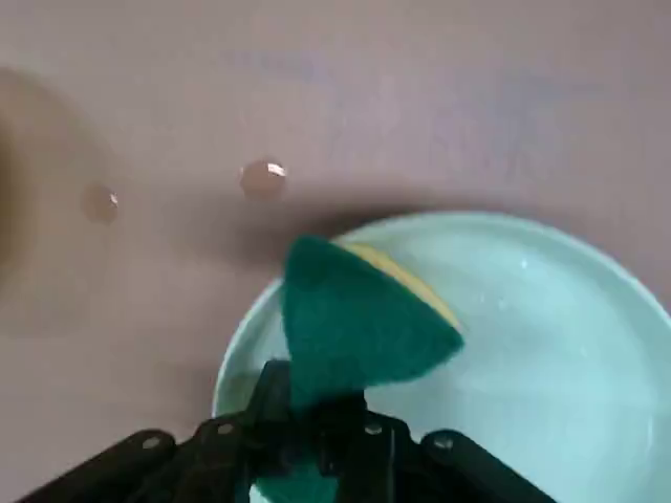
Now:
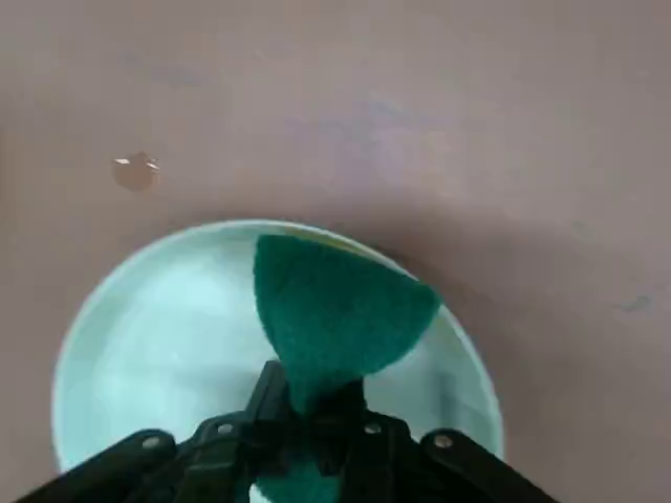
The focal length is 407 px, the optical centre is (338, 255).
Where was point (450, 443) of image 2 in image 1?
on the gripper
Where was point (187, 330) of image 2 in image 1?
hidden
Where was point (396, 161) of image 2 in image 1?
[557, 137]
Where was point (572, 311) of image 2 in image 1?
out of view
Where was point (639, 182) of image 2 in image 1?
out of view
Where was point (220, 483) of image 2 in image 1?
on the gripper
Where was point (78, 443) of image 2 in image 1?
hidden
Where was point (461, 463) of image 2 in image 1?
on the gripper
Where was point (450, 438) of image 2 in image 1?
on the gripper
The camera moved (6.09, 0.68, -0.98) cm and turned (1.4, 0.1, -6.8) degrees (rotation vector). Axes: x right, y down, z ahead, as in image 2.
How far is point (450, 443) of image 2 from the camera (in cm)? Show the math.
In image 1: it moves with the camera, so can't triangulate
Estimated depth ≈ 9.6 cm
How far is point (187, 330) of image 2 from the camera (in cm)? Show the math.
In image 1: hidden, so can't triangulate
Estimated depth ≈ 17.5 cm
